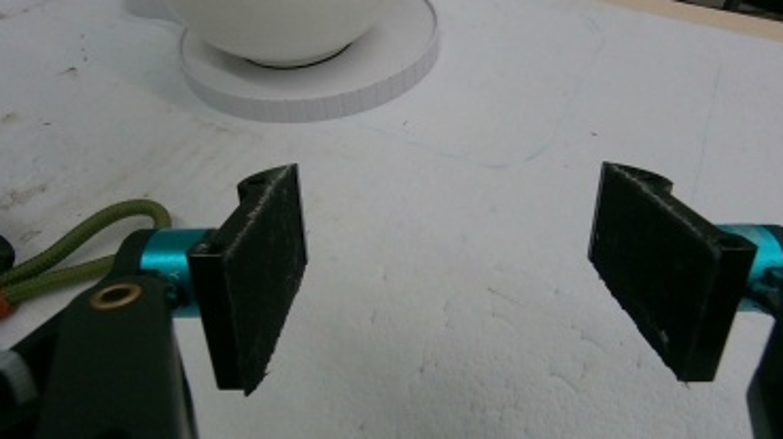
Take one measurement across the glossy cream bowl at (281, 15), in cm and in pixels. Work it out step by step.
Actual span ≈ 10.3 cm
Edge pixels: (179, 16), (378, 16)
Apparent span = 378 − 179 = 199 px
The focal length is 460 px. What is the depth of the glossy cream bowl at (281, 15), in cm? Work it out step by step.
Distance from the camera = focal length × actual span ÷ apparent span = 460 × 10.3 ÷ 199 = 23.8 cm
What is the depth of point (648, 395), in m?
0.15
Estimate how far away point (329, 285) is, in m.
0.19
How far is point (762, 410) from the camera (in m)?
0.07
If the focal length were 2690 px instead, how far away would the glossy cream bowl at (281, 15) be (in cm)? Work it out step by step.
Distance from the camera = focal length × actual span ÷ apparent span = 2690 × 10.3 ÷ 199 = 139.2 cm
